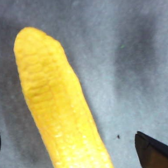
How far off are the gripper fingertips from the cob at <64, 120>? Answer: 1.3 cm
